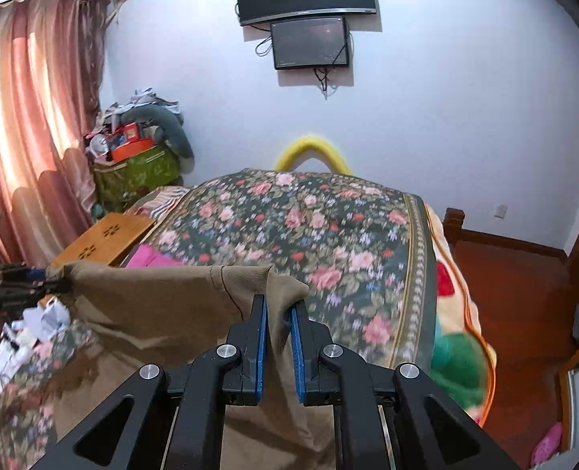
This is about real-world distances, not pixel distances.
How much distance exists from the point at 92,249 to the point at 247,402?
0.908 m

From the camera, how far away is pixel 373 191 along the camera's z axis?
0.650 m

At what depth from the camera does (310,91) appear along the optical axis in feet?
3.890

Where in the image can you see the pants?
[186, 298]

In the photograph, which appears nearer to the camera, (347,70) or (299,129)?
(347,70)

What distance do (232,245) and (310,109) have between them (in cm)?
99.2

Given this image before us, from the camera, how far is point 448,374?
0.779 feet

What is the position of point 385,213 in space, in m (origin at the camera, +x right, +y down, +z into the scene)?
(0.218, -0.050, 0.533)

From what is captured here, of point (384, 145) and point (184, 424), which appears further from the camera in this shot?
point (384, 145)

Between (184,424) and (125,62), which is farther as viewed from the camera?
(125,62)

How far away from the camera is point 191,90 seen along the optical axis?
135.0 cm

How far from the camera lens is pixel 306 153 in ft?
4.545

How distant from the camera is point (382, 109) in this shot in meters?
1.124

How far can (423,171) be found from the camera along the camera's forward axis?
1.233m

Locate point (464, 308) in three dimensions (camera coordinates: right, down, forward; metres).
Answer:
(0.291, 0.117, 0.320)

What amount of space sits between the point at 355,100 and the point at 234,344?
1.358 meters

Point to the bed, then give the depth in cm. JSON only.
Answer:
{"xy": [323, 234], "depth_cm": 56.9}

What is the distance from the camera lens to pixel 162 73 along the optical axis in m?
1.311

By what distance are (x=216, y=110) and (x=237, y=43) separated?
0.465 metres
